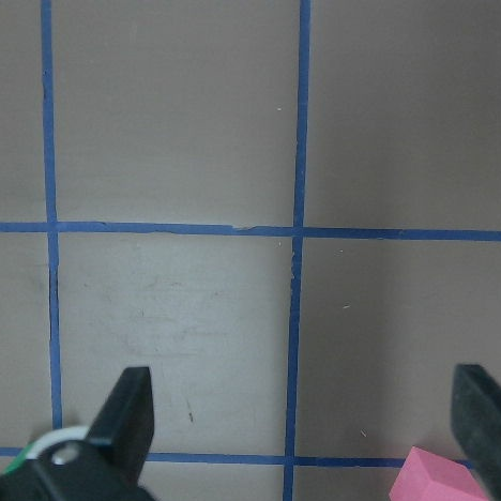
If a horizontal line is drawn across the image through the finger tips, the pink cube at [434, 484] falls below it.
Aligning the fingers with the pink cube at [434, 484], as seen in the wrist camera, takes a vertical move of 22.3 cm down.
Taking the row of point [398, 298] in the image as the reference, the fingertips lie below it.
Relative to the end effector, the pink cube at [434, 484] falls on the right.
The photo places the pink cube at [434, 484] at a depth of 44.8 cm.
